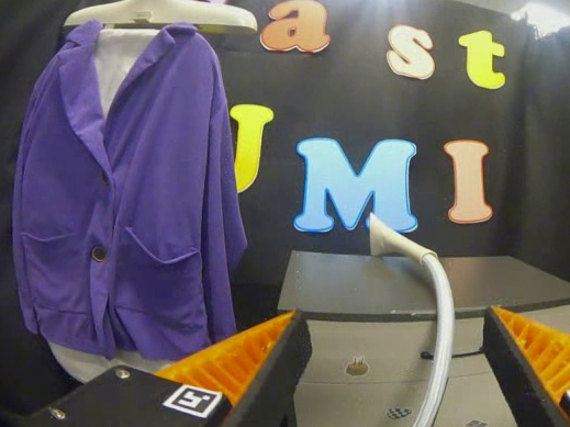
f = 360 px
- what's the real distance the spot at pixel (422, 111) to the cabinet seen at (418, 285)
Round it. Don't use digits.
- seventy-two centimetres
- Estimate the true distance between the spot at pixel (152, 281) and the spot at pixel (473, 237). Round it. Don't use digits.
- ninety-five centimetres
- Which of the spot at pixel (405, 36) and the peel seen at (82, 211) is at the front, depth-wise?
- no peel in this image
